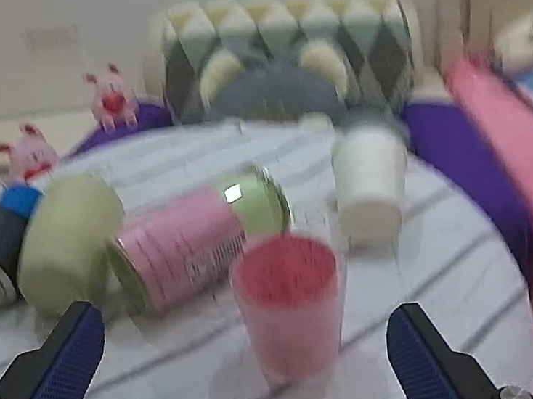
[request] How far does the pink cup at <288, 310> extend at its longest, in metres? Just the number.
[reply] 0.087
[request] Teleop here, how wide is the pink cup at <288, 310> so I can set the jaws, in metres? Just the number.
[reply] 0.055
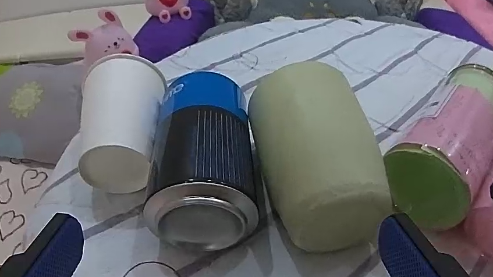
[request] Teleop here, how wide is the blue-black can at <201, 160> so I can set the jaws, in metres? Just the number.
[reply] 0.061
